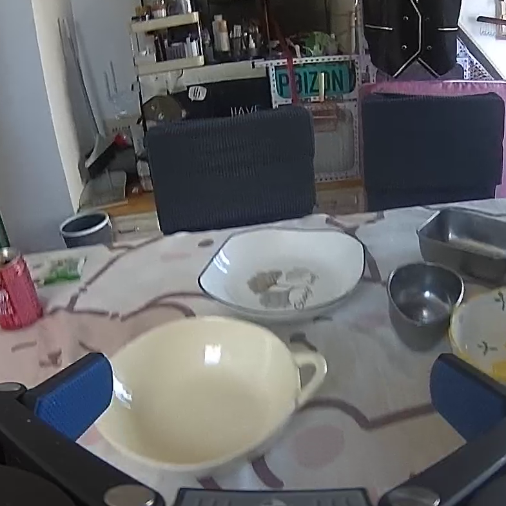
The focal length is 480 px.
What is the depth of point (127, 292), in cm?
63.6
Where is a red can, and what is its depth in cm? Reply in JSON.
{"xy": [10, 289], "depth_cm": 55.1}
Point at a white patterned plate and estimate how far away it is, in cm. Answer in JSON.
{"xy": [283, 275], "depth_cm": 63.8}
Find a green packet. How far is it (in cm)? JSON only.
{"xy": [60, 269], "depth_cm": 70.9}
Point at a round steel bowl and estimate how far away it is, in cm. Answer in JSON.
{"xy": [425, 304], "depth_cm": 53.9}
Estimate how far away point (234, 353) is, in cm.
46.3
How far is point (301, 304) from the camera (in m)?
0.57
